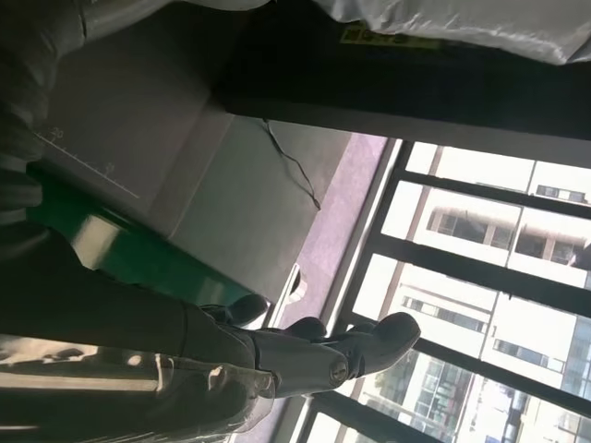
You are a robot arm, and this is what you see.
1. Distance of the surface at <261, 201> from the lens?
55.3 cm
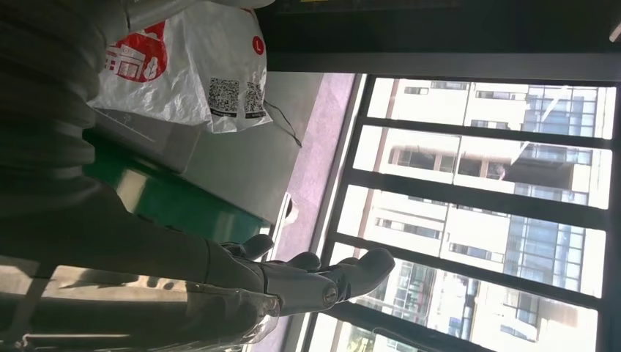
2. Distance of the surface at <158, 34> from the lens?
21.8 cm
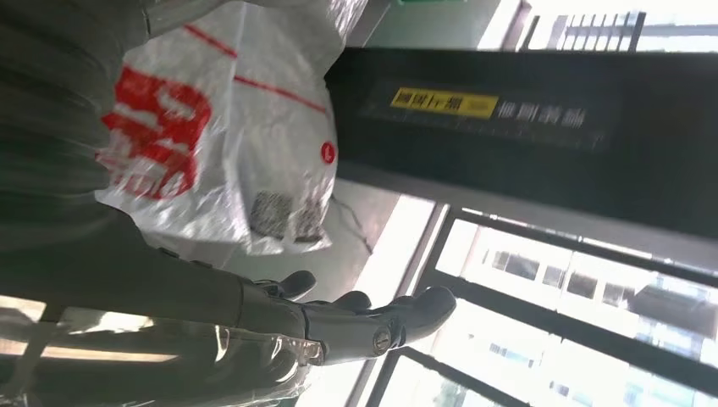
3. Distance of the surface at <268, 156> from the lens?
25.8 cm
